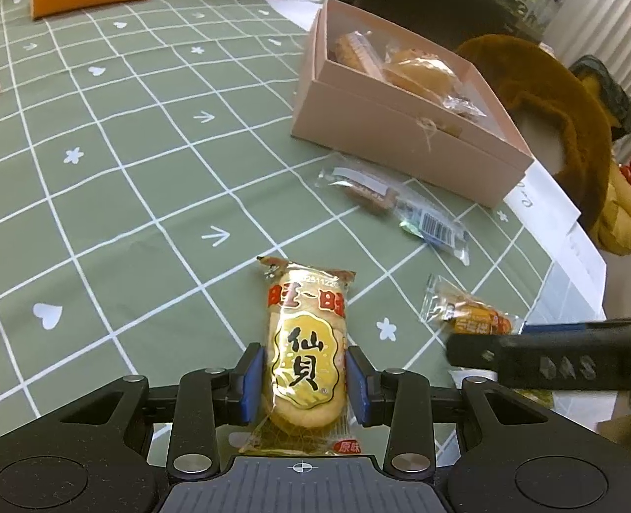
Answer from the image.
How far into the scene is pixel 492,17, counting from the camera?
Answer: 152.1cm.
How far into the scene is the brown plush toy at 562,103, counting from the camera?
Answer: 62.2cm.
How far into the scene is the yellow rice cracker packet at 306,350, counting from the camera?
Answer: 14.6cm.
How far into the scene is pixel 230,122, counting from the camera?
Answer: 26.1cm.
